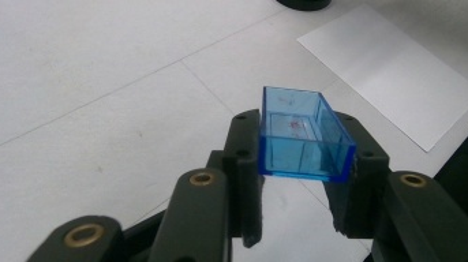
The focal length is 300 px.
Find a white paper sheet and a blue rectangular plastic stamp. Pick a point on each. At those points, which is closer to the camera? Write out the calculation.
White paper sheet: pixel (419, 92), depth ≈ 25.9 cm
Blue rectangular plastic stamp: pixel (306, 142), depth ≈ 8.9 cm
Comparison: 8.9 < 25.9
Answer: blue rectangular plastic stamp
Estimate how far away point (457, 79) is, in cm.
27.5
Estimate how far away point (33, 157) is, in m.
0.178
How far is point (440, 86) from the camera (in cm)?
26.7
